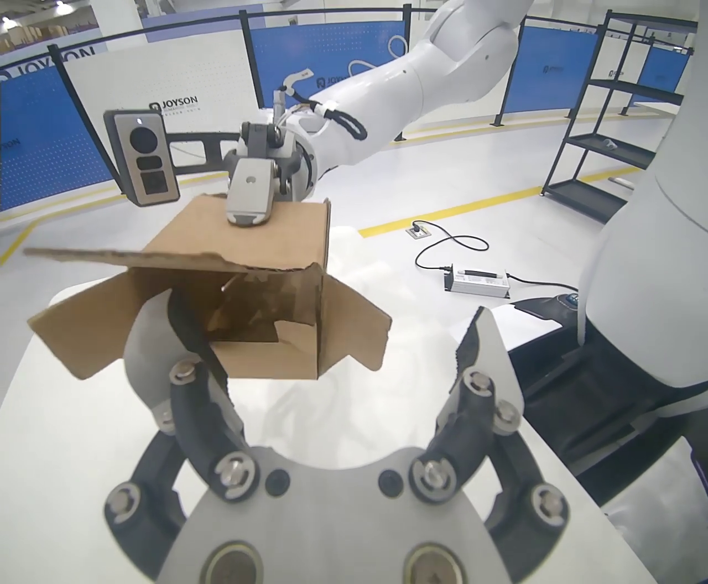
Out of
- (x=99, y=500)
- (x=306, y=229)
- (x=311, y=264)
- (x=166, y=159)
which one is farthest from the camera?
(x=99, y=500)

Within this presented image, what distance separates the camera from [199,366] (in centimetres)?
7.8

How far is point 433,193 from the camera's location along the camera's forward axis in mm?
2035

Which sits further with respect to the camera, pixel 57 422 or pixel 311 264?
pixel 57 422

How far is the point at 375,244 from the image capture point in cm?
161.7

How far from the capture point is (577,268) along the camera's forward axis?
1337 millimetres

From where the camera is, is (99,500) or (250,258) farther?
(99,500)

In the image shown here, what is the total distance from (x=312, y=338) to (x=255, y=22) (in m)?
3.04

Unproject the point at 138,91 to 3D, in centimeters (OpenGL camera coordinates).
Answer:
(-164.9, 169.7, -202.8)

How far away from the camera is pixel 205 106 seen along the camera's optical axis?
2261 mm

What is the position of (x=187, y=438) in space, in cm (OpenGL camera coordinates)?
(-3.6, -3.4, -6.2)

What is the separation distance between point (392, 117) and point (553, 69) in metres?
4.53

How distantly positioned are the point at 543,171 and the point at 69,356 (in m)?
3.05

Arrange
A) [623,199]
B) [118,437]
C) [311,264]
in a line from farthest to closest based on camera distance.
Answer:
[623,199]
[118,437]
[311,264]

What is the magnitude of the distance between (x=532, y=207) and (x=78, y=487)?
2398mm

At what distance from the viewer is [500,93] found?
3.07 meters

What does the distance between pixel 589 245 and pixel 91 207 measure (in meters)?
3.88

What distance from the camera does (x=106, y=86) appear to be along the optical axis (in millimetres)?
1926

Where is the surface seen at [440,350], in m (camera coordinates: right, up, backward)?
(0.136, -0.071, -0.353)

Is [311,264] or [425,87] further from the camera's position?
[425,87]

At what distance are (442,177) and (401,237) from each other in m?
1.01

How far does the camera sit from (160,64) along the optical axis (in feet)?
6.45

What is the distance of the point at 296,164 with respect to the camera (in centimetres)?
17.2
